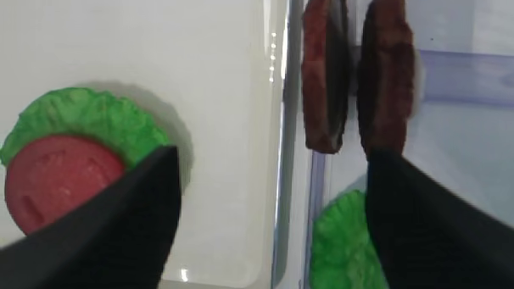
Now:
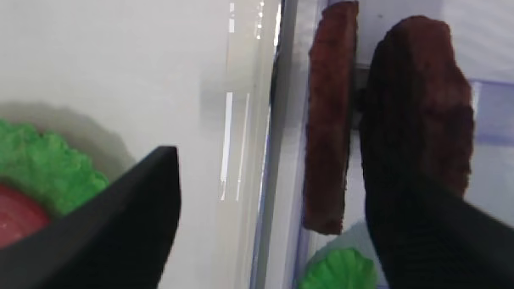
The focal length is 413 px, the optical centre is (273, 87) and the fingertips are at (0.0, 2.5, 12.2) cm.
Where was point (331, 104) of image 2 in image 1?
[315, 46]
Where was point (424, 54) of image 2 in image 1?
[382, 15]
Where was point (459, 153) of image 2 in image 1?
[403, 74]
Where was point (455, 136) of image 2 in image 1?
[400, 63]
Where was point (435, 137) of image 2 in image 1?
[386, 64]
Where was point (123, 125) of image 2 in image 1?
[175, 97]
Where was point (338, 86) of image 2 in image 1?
[320, 33]
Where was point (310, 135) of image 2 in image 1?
[303, 71]
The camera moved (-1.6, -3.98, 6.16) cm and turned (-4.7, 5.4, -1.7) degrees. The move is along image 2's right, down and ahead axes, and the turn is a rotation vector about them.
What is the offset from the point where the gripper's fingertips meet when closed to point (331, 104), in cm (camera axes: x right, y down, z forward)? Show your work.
In image 1: (315, 46)
Lens distortion: small
Without the rotation = (315, 46) rotated by (4.7, -5.4, 1.7) degrees = (278, 12)
Shift in y = 12 - 104 = -92 px
Pixels from centre = 12 - 87 = -75 px
Depth = (focal length * move down - pixels from centre * move ahead) / shift = (413 * (-3.98) - (-75) * 6.16) / (-92) = (-1643.74 - (-462)) / (-92) = -1181.74 / (-92) = 12.8 cm
Right of the camera = (x - centre x) * depth / focal length = (331 - 273) * 12.8 / 413 = 1.8 cm
Down from the camera = (y - centre y) * depth / focal length = (104 - 87) * 12.8 / 413 = 0.5 cm
From the fingertips = (right, down, depth) - fingertips = (1.8, 0.5, 12.8) - (0.0, 2.5, 12.2) = (1.8, -2.0, 0.6) cm
Would the fingertips close on that exact spot? maybe
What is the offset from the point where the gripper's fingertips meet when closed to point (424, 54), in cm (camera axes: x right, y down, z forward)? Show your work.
In image 1: (382, 15)
Lens distortion: small
Without the rotation = (382, 15) rotated by (4.7, -5.4, 1.7) degrees = (345, -16)
Shift in x = 345 - 424 = -79 px
Pixels from centre = 345 - 273 = 72 px
Depth = (focal length * move right - pixels from centre * move ahead) / shift = (413 * (-1.6) - 72 * 6.16) / (-79) = (-660.8 - 443.52) / (-79) = -1104.32 / (-79) = 14.0 cm
Right of the camera = (x - centre x) * depth / focal length = (424 - 273) * 14.0 / 413 = 5.1 cm
Down from the camera = (y - centre y) * depth / focal length = (54 - 87) * 14.0 / 413 = -1.1 cm
From the fingertips = (right, down, depth) - fingertips = (5.1, -1.1, 14.0) - (0.0, 2.5, 12.2) = (5.1, -3.6, 1.8) cm
Would the fingertips close on that exact spot? no
